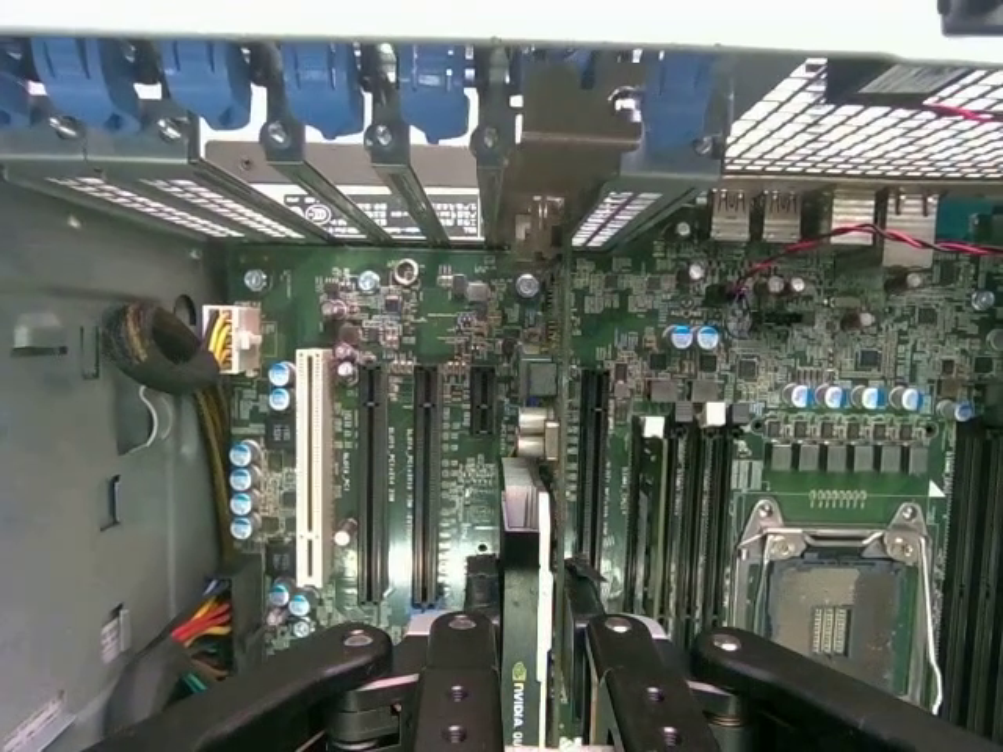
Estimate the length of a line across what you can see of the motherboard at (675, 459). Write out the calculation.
Physical size ≈ 27.0 cm
Edge pixels: (232, 474), (952, 451)
Size in the image = √((952 − 232)² + (474 − 451)²) = 720 px
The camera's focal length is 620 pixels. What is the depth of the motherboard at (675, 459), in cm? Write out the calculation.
Distance = focal length × physical size / size in the image = 620 × 27.0 / 720 = 23.2 cm
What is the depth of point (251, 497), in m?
0.226
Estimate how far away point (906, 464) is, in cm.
22.9
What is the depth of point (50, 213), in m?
0.145
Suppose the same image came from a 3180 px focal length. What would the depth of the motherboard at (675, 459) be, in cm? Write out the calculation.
Distance = focal length × physical size / size in the image = 3180 × 27.0 / 720 = 119.2 cm
